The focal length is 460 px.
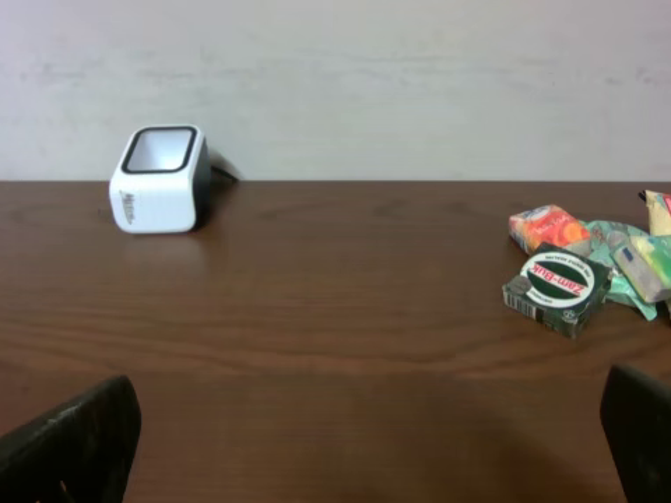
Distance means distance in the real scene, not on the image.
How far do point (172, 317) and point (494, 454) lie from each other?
269mm

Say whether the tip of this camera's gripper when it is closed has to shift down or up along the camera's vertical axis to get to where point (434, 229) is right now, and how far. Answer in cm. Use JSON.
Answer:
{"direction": "up", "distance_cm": 5.8}

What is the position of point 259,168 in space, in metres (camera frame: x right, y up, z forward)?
(-0.103, 0.114, 0.626)

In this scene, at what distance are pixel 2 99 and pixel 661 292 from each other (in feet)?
2.528

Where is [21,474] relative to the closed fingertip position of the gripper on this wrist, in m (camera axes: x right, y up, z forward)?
(-0.050, 0.003, -0.028)

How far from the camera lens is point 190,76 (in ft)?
1.869

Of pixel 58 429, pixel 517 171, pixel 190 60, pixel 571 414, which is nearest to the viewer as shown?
pixel 58 429

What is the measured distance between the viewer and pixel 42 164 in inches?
25.50

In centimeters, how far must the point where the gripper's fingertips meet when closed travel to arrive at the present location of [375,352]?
24.9

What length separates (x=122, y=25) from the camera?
0.546 m

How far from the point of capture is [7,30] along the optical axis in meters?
0.561

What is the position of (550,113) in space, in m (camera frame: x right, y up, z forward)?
(0.273, 0.175, 0.557)

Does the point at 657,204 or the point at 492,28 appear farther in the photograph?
the point at 492,28

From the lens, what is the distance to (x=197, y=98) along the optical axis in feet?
1.914

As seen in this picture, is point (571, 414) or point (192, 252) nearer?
point (571, 414)

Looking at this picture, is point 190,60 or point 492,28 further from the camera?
point 190,60

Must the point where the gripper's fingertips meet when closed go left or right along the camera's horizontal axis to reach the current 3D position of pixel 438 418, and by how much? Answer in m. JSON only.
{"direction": "right", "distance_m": 0.060}

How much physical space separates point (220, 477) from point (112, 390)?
202 mm

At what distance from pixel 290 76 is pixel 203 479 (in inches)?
17.98

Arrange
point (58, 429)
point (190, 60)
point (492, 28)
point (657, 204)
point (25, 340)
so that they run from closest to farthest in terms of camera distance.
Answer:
1. point (58, 429)
2. point (25, 340)
3. point (657, 204)
4. point (492, 28)
5. point (190, 60)

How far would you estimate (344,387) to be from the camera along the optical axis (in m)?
0.312

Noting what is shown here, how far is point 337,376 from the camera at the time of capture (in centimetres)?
32.1

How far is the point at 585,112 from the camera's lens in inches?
21.77

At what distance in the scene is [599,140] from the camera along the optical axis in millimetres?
569

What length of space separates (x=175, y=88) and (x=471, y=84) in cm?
37.0

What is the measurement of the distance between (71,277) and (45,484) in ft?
1.421

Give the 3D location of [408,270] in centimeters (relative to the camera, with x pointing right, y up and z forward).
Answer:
(7.1, -1.8, 43.0)
